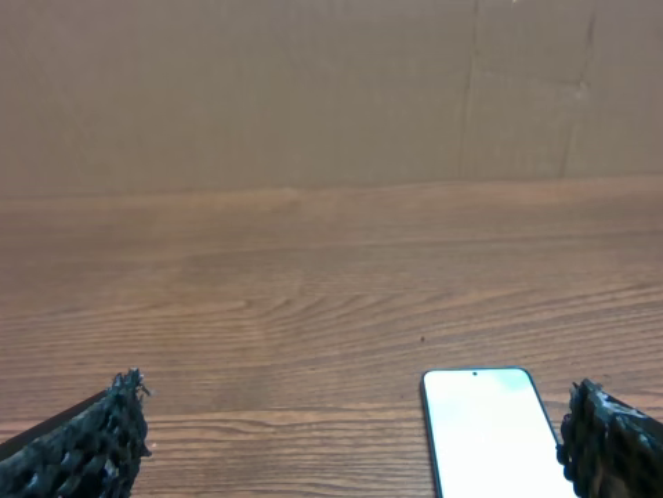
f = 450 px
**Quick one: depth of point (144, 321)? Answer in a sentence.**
Measured from the camera, point (144, 321) is 0.395 metres away.

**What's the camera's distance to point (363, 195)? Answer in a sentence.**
In camera coordinates, point (363, 195) has a depth of 0.588 metres.

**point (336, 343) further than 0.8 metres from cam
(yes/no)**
no

